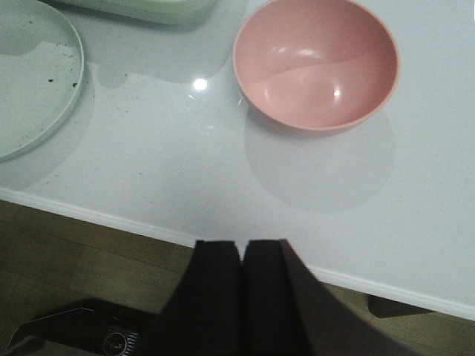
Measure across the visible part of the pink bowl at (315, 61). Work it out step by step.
Real size ≈ 13.7 cm
Edges: (234, 65), (398, 65)
Size in pixels = 398 - 234 = 164 px
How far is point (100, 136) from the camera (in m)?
0.34
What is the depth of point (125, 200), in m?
0.32
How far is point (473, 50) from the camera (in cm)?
37.2
